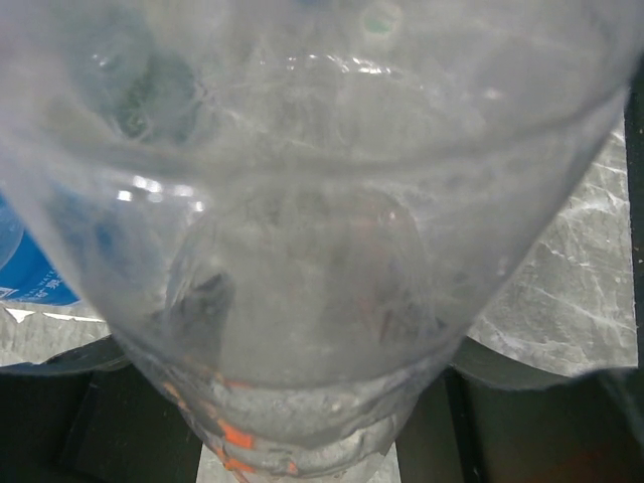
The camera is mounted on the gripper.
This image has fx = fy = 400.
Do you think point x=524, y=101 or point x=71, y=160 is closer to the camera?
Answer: Point x=524, y=101.
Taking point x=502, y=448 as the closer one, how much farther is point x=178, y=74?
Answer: 0.267 m.
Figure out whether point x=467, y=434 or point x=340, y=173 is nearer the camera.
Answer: Point x=467, y=434.
